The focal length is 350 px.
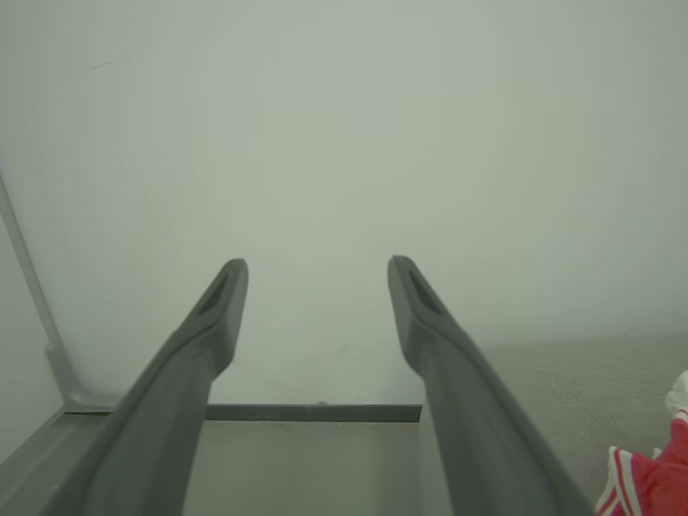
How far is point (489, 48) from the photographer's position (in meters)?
0.610

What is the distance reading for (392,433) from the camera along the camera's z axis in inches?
33.11

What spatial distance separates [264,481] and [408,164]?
732 millimetres

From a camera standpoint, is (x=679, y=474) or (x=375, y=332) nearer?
(x=679, y=474)

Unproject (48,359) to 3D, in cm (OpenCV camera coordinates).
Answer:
(-78.6, 26.8, 82.2)

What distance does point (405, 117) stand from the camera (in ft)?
2.146

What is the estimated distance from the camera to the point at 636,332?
750mm

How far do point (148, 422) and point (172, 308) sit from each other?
2.845 ft

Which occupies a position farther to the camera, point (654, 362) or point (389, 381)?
point (389, 381)

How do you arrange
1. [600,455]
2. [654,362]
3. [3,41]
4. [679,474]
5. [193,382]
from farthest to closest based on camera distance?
[3,41] > [654,362] > [600,455] > [679,474] > [193,382]

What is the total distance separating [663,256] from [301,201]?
67.9 cm

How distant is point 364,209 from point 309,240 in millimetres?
129

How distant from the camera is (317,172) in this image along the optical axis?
0.700 meters

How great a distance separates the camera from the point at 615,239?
69.0 cm

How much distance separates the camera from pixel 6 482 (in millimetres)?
648

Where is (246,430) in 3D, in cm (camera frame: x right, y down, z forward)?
(-25.6, 45.8, 87.8)

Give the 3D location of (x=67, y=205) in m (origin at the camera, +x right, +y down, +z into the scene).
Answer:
(-0.662, -0.131, 0.773)

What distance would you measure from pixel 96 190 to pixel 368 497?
2.946ft

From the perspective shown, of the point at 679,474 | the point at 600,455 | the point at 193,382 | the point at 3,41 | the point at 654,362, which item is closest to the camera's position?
the point at 193,382

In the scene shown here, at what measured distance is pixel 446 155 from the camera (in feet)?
2.194

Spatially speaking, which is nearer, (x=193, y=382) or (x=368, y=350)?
(x=193, y=382)

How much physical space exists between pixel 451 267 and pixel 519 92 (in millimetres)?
319

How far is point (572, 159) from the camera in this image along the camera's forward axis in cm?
65.2
